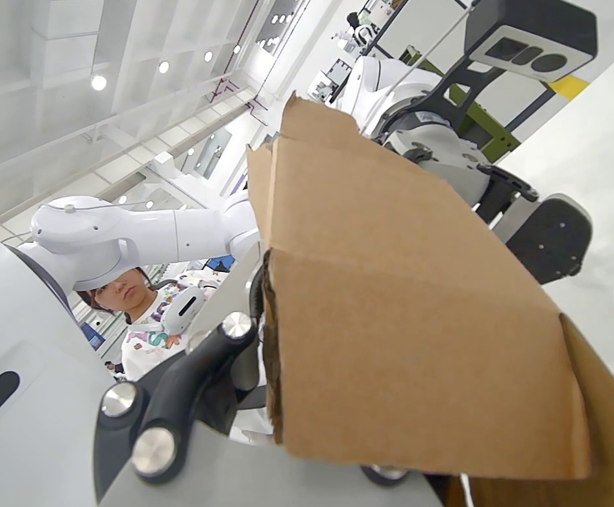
(1) Depth estimate for the spot at pixel (x=73, y=25), please. Answer in feet. A rough figure will do. Tell me briefly.
Solution: The z-distance from the camera to the spot at pixel (x=73, y=25) is 12ft.
(2) From the spot at pixel (x=85, y=158), how far is the spot at pixel (x=315, y=365) (feet)? A rough figure will do. Tell me briefly.
Solution: The straight-line distance between the spot at pixel (x=85, y=158) and the spot at pixel (x=315, y=365) is 20ft.
(3) Estimate the true distance between the spot at pixel (x=605, y=38) and the spot at pixel (x=238, y=69). Answer in feet. A rough figure will do. Tell me briefly.
Solution: The distance separating the spot at pixel (x=605, y=38) and the spot at pixel (x=238, y=69) is roughly 21ft.
(4) how about the spot at pixel (x=85, y=158), is it farther than 30ft from the camera
True or false?
Solution: False
(5) Depth ordering question: the spot at pixel (x=221, y=445) in front of the spot at pixel (x=605, y=38) relative to the camera? True or false?
Solution: True
(6) Give the depth of the spot at pixel (x=238, y=69) relative to the camera. Answer in feet. A rough figure will do. Tell me briefly.
Solution: The spot at pixel (x=238, y=69) lies at roughly 20ft from the camera.
(7) The spot at pixel (x=195, y=145) is how far from the camera (feet)? A rough figure will do. Tell me briefly.
Solution: The spot at pixel (x=195, y=145) sits 19ft from the camera.
